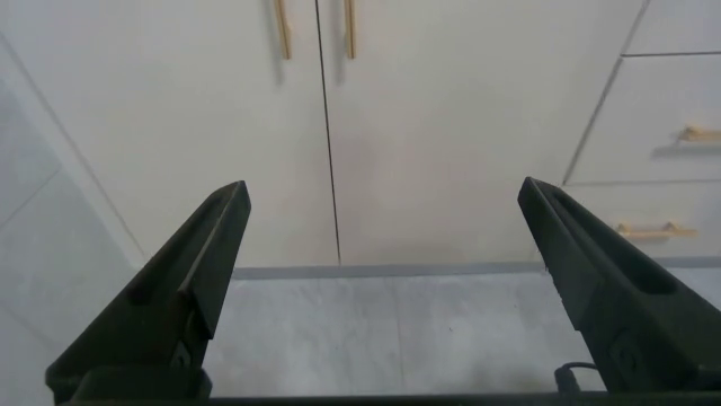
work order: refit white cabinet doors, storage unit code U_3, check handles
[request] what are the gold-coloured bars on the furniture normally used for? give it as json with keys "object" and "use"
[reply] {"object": "handle", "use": "pulling a door or drawer open"}
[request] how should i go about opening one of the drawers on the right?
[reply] grip its handle and pull gently straight out
[request] In this image, is the floor at x=383, y=328 over 0.5 metres away from the camera?
[reply] Yes.
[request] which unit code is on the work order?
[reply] U_3
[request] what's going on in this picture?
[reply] a gripper with two dark jaws is held open in front of white cabinets with gold-coloured handles, above a pale grey floor.
[request] how far apart point x=625, y=100 and the floor at x=383, y=328
[reply] Around 0.587 metres, point to point.
